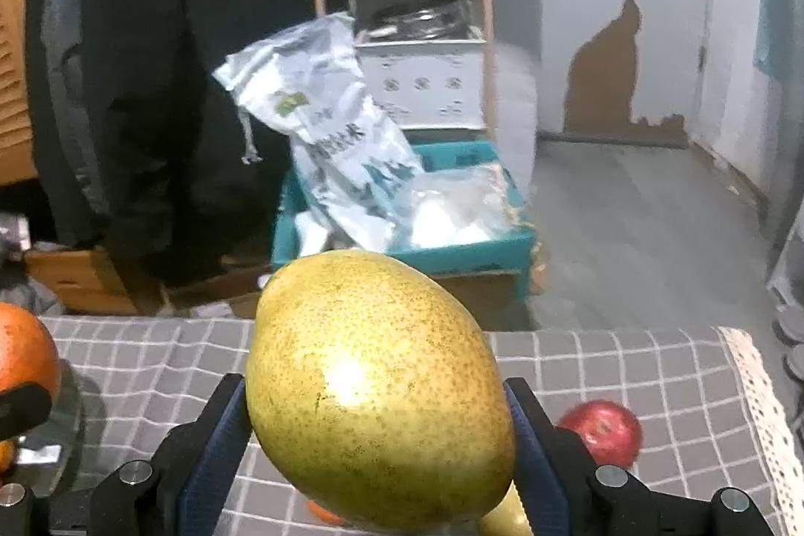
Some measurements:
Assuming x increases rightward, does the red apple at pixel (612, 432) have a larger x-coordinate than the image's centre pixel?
yes
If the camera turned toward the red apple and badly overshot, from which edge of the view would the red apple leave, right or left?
left
